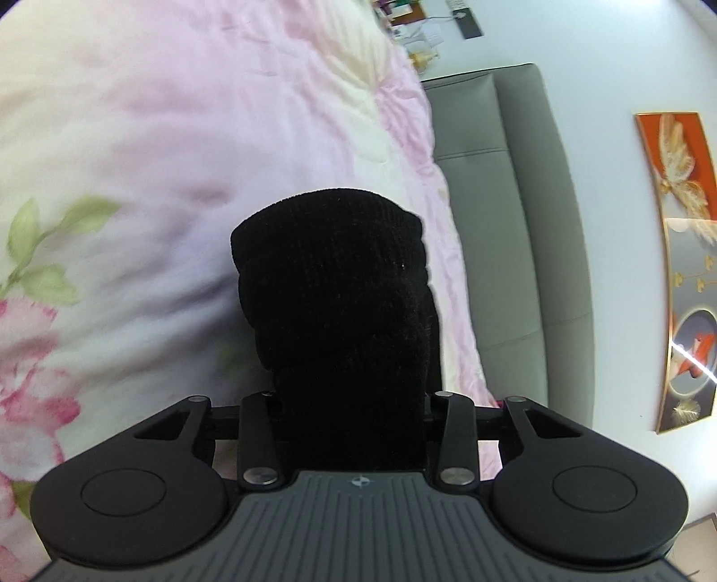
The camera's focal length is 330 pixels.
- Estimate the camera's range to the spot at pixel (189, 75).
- 13.4 cm
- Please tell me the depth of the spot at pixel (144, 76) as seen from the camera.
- 10.8 cm
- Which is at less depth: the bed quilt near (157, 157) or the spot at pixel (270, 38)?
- The bed quilt near (157, 157)
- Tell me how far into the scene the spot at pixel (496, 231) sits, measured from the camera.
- 96.8 cm
